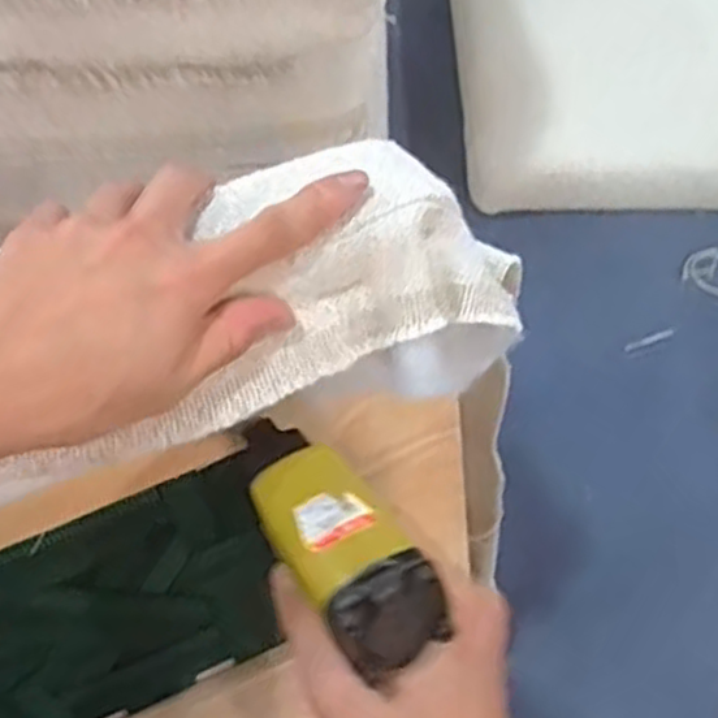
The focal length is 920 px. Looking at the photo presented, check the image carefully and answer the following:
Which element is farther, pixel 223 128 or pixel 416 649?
pixel 223 128

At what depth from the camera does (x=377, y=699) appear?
1.148 ft

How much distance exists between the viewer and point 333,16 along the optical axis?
66.5cm

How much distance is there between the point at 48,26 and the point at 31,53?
0.03 metres

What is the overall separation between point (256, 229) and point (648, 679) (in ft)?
1.68

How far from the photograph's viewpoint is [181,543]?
1.635 feet

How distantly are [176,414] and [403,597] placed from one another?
0.12 metres

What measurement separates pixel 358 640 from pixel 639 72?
2.346 ft

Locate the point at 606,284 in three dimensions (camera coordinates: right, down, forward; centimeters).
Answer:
(23.2, -7.0, 85.5)

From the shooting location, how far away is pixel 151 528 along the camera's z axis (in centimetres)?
47.9

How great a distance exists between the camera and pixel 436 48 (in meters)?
1.06

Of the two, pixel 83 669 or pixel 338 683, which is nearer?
pixel 338 683

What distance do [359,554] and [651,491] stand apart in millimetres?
493

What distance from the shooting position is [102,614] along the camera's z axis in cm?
51.2

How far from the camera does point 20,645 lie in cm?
49.6

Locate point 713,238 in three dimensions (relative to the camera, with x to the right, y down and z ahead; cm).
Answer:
(33.5, -11.4, 86.5)

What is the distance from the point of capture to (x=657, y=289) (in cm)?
84.8

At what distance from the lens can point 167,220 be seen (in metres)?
0.38

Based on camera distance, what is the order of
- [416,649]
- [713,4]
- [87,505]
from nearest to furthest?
[416,649], [87,505], [713,4]

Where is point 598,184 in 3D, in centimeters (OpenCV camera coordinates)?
(22.1, -16.1, 84.4)

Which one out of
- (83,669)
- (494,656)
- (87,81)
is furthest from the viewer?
(87,81)

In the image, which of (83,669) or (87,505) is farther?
(83,669)

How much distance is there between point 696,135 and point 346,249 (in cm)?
57.3
